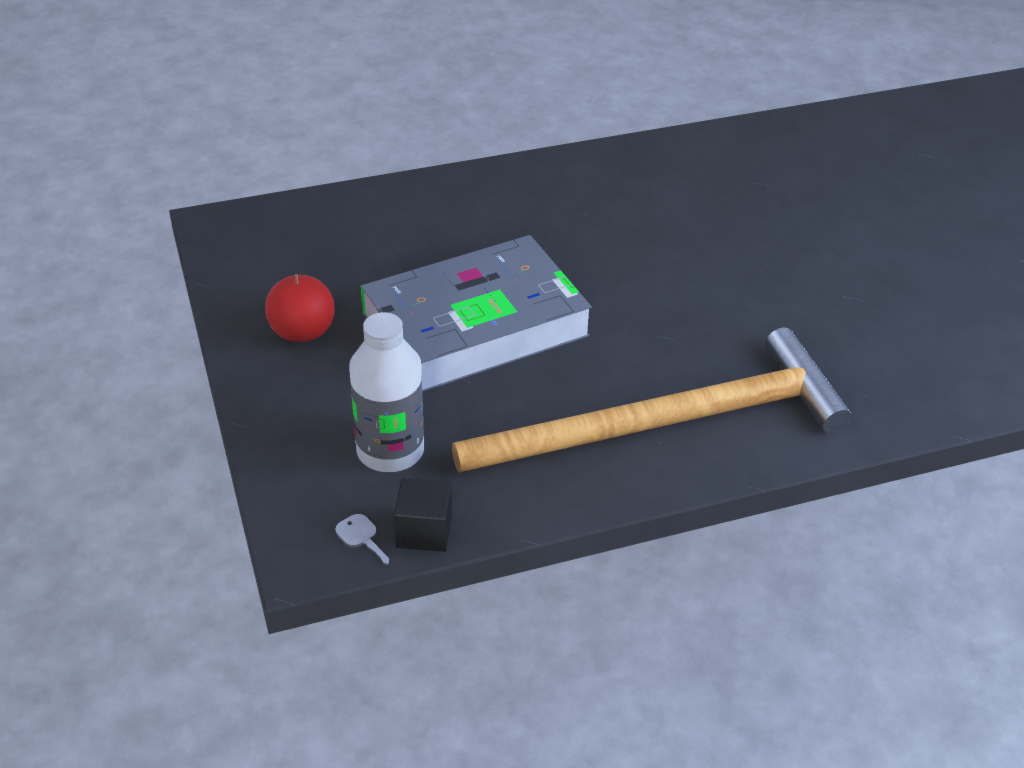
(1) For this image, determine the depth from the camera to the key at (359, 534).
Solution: 1.05 meters
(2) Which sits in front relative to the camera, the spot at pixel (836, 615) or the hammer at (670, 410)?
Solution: the hammer at (670, 410)
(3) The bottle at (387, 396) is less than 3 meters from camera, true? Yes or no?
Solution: yes
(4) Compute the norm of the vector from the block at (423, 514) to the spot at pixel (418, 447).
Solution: 0.10 meters
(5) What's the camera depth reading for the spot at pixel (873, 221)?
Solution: 1.37 meters
